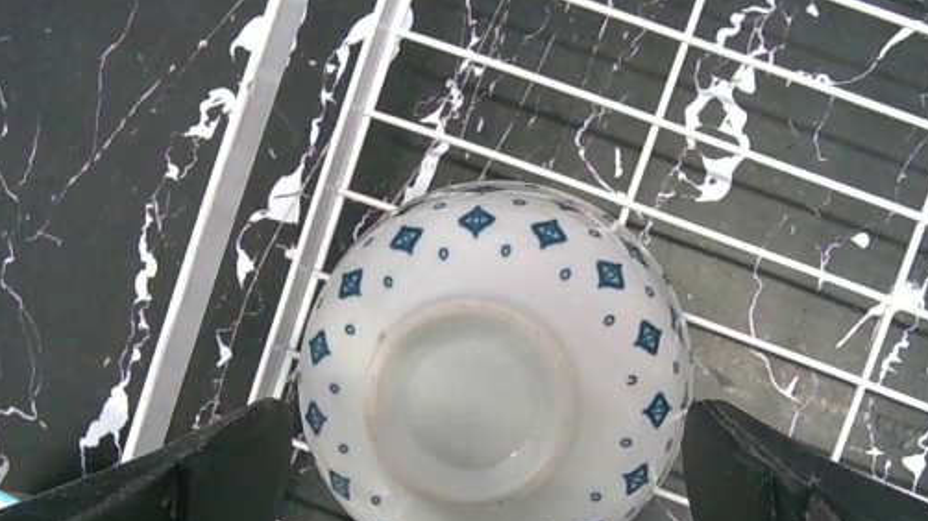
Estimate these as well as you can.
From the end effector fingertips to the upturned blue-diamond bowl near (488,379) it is 0.017 m.
